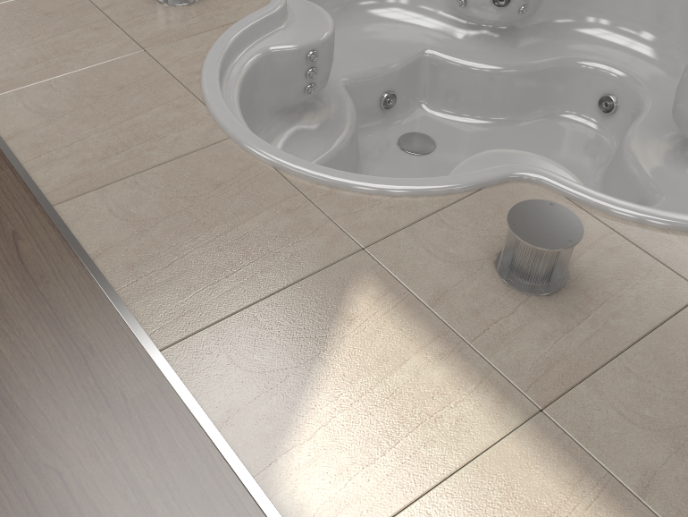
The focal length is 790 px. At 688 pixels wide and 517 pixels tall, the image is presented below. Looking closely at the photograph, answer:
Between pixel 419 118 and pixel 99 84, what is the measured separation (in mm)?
1464

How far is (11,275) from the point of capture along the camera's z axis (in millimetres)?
1581

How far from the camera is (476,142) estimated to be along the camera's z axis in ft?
10.2

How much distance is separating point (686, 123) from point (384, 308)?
1455 millimetres

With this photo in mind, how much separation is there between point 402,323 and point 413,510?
1.28 ft

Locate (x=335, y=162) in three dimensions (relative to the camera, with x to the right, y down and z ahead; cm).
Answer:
(-3, -32, 264)

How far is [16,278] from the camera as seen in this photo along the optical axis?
62.0 inches

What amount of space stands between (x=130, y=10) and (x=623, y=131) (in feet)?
6.18

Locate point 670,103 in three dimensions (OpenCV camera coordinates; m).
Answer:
(1.19, -0.56, 2.92)

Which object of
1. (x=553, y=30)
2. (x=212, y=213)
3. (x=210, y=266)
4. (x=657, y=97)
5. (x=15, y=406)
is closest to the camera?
(x=15, y=406)

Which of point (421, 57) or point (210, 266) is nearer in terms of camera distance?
point (210, 266)

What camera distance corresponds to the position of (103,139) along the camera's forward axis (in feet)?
6.30

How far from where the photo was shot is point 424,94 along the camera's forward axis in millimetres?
3216

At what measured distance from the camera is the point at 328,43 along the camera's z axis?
2480 mm

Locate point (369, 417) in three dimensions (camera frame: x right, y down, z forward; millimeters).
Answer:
(44, 276, 1397)

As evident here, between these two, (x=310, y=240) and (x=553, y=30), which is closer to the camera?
(x=310, y=240)

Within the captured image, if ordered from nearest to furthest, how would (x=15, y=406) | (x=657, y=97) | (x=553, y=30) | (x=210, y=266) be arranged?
(x=15, y=406) < (x=210, y=266) < (x=657, y=97) < (x=553, y=30)

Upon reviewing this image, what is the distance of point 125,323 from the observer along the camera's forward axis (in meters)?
1.51

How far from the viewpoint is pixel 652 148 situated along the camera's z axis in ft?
8.89

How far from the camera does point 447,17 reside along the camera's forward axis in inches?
125

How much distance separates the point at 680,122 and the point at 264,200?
148cm

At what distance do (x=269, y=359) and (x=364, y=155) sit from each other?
163 cm
